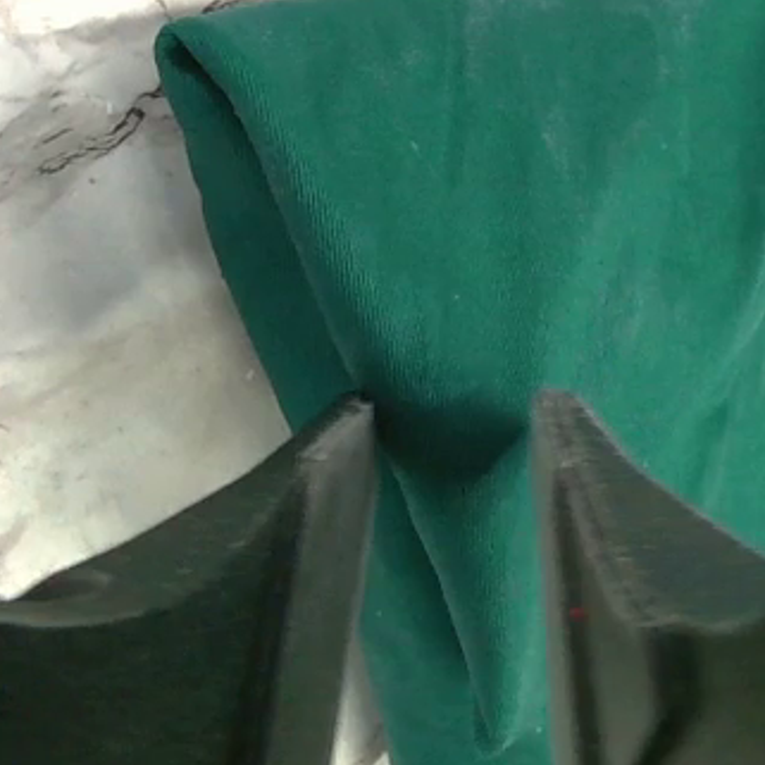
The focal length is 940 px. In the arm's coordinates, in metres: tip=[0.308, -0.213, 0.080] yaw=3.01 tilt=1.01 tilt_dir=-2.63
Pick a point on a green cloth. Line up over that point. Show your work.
Green cloth: at (644, 165)
Where the gripper would land: (436, 406)
Error right in the picture ≈ 0.066 m
Error up in the picture ≈ 0.028 m
Picture right, in the arm's axes = (cos(yaw), sin(yaw)) = (cos(3.01), sin(3.01)) = (-0.991, 0.131)
Picture up, in the arm's axes = (-sin(yaw), cos(yaw)) = (-0.131, -0.991)
Move = error right × picture right + error up × picture up = 0.066 × (-0.991, 0.131) + 0.028 × (-0.131, -0.991) = (-0.069, -0.019) m
Target = tip + move = (0.308, -0.213) + (-0.069, -0.019) = (0.239, -0.232) m
Length of the move = √((-0.069)² + (-0.019)²) = 0.072 m
Lined up before the move (within 0.02 m)? 0.072 ≥ 0.02, so no
